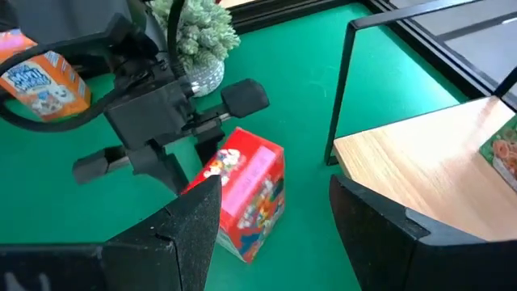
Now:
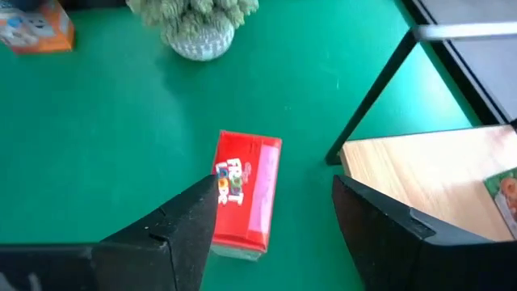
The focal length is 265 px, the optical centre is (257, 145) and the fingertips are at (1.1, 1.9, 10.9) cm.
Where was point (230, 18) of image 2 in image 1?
[215, 54]
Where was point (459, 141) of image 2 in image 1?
[447, 117]
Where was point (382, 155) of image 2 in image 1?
[374, 145]
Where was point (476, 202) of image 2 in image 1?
[474, 171]
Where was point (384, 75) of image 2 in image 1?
[343, 66]
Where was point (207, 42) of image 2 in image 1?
[200, 80]
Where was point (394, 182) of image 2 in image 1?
[389, 167]
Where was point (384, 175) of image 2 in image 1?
[378, 162]
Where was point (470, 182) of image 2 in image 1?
[465, 153]
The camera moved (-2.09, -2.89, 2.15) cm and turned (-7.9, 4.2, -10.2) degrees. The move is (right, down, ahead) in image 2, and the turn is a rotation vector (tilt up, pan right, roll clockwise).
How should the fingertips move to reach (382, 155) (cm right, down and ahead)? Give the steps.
Same point in image 1: (374, 145)
Lens distortion: small
Without the rotation = (374, 145) rotated by (7.9, -4.2, 10.2) degrees = (353, 128)
Parallax in x = 353 - 382 = -29 px
Pixels from centre = 353 - 257 = 96 px
Depth = (focal length * move right - pixels from centre * move ahead) / parallax = (265 * (-2.09) - 96 * 2.15) / (-29) = (-553.85 - 206.4) / (-29) = -760.25 / (-29) = 26.2 cm
Right of the camera = (x - centre x) * depth / focal length = (382 - 257) * 26.2 / 265 = 12.4 cm
Down from the camera = (y - centre y) * depth / focal length = (155 - 145) * 26.2 / 265 = 1.0 cm
Offset = (right, down, depth) - fingertips = (12.4, 1.0, 26.2) - (1.1, 1.9, 10.9) = (11.3, -0.9, 15.3) cm
Between the fingers? no
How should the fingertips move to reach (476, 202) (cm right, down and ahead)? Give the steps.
Same point in image 1: (474, 171)
Lens distortion: small
Without the rotation = (474, 171) rotated by (7.9, -4.2, 10.2) degrees = (437, 168)
Parallax in x = 437 - 476 = -39 px
Pixels from centre = 437 - 257 = 180 px
Depth = (focal length * move right - pixels from centre * move ahead) / parallax = (265 * (-2.09) - 180 * 2.15) / (-39) = (-553.85 - 387) / (-39) = -940.85 / (-39) = 24.1 cm
Right of the camera: about 20.2 cm
Down from the camera: about 5.3 cm
Offset = (right, down, depth) - fingertips = (20.2, 5.3, 24.1) - (1.1, 1.9, 10.9) = (19.1, 3.4, 13.2) cm
Between the fingers? no
